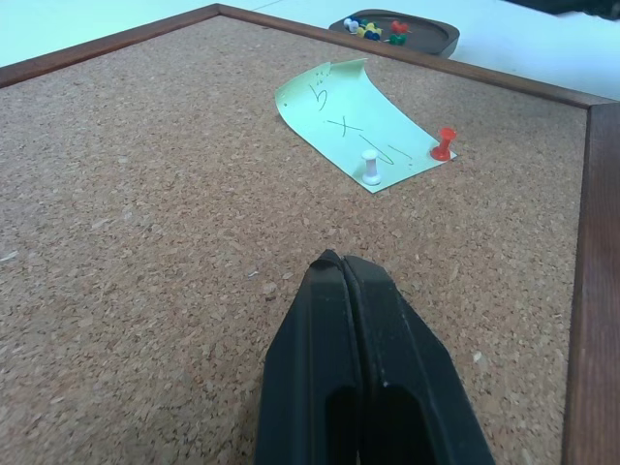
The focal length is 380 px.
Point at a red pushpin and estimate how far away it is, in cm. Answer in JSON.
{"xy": [446, 142], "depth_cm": 15.9}
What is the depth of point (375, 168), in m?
0.15
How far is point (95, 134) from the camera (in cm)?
16.2
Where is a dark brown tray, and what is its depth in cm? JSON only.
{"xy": [435, 44], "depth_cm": 28.2}
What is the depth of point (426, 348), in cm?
6.7
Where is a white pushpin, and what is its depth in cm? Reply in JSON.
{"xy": [371, 168], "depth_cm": 15.0}
